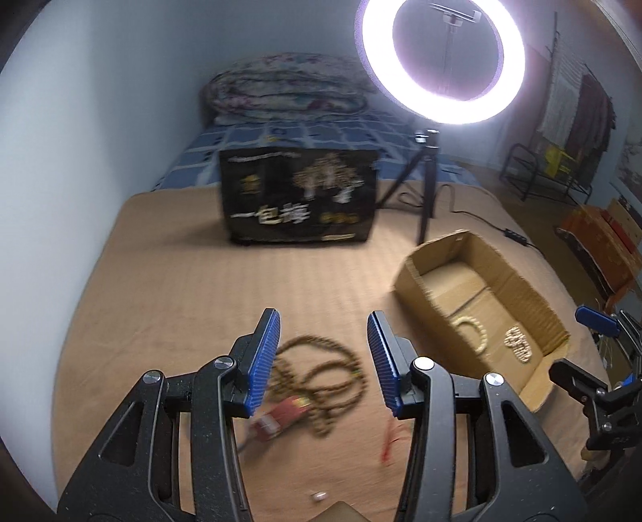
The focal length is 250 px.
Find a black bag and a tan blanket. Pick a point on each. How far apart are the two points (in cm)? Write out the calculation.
Black bag: at (281, 194), depth ≈ 34.9 cm
Tan blanket: at (168, 300), depth ≈ 29.0 cm
Offset across the image ≈ 21.4 cm
Depth offset = 34.9 − 29.0 = 5.9 cm
Total distance = √(offset across the image² + depth offset²) = √(21.4² + 5.9²) = 22.2 cm
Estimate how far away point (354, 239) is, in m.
0.40
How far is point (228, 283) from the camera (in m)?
0.32
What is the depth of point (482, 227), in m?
0.48
